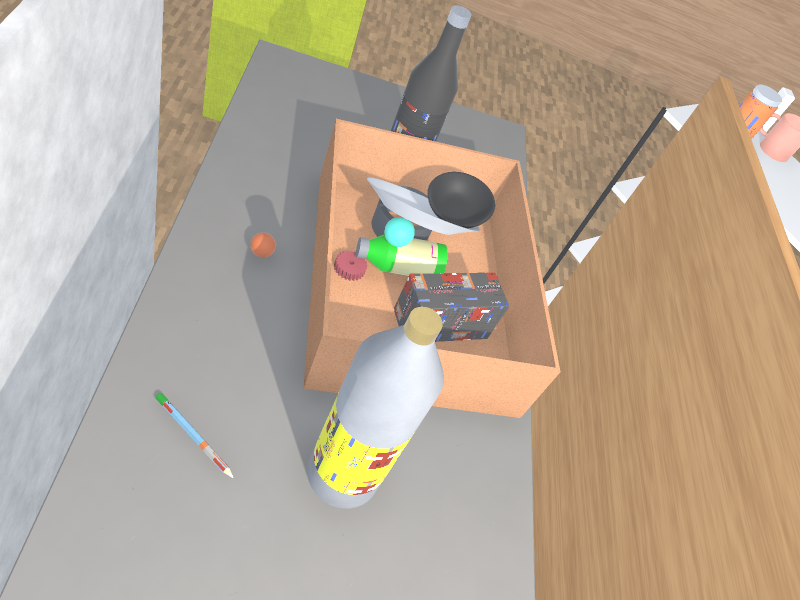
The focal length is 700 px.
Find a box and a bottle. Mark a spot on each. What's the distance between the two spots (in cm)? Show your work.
Box: at (455, 302), depth ≈ 93.5 cm
Bottle: at (404, 256), depth ≈ 100.7 cm
Difference in the image plane ≈ 9.5 cm
Depth difference = 100.7 - 93.5 = 7.2 cm
Total distance = √(difference in the image plane² + depth difference²) = √(9.5² + 7.2²) = 11.9 cm
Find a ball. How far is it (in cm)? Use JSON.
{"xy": [399, 232], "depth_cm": 97.1}
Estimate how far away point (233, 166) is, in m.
1.09
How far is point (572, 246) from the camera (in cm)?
224.0
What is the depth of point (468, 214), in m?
1.06
